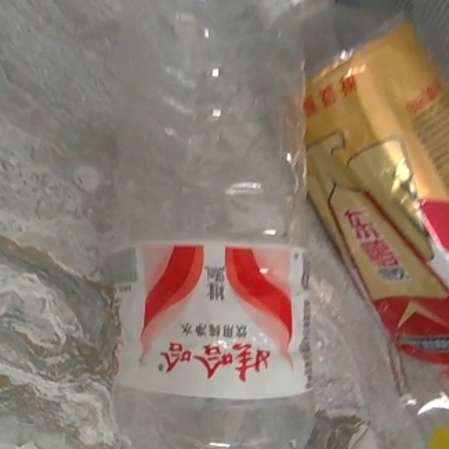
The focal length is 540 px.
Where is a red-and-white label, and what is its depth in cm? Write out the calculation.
Location: (213, 314)
Edge pixels: (120, 320), (307, 320)
Apparent size = 307 - 120 = 187 px
Actual size: about 6.0 cm
Distance = focal length * actual size / apparent size = 540 * 6.0 / 187 = 17.3 cm
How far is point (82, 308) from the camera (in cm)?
20.9
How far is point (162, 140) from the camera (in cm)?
21.9
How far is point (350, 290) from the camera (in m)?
0.26
